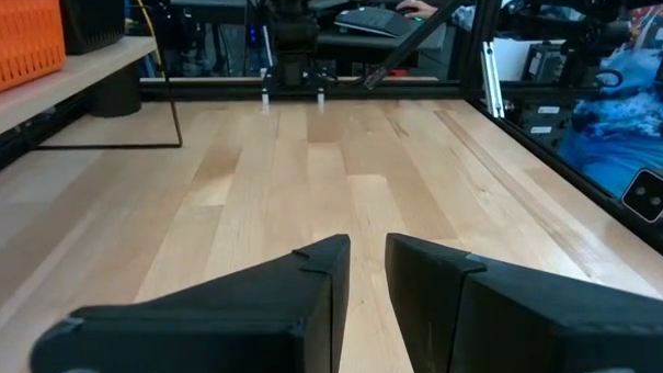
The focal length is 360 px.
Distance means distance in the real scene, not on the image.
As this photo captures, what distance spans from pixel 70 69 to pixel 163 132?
12.12 inches

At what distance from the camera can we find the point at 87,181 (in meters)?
0.447

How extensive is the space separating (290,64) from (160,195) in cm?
35.8

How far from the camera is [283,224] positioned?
383 mm

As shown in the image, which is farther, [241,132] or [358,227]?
[241,132]

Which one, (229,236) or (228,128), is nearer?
(229,236)

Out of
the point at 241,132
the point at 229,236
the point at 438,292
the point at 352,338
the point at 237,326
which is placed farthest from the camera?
the point at 241,132

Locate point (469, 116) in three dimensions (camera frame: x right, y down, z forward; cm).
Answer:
(27.2, -13.7, 69.4)

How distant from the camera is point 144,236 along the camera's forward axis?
1.173 feet

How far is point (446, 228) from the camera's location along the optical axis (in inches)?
14.86

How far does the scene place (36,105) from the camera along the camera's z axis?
0.762 ft

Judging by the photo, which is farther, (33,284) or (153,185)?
(153,185)

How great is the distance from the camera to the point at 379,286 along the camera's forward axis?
30.5 cm

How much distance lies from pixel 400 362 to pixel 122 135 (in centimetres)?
54.6

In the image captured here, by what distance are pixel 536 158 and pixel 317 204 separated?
1.143ft

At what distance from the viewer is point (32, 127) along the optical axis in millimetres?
532

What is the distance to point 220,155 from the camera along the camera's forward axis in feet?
1.713

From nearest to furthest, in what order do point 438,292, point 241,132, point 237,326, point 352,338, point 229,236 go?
1. point 237,326
2. point 438,292
3. point 352,338
4. point 229,236
5. point 241,132

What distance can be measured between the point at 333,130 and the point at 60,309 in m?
0.448

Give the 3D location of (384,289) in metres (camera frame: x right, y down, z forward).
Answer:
(0.045, 0.088, 0.303)

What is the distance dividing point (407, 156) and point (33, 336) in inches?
17.75

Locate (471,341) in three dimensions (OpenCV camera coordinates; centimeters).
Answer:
(2.1, 2.4, 5.3)

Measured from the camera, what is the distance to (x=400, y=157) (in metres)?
0.520
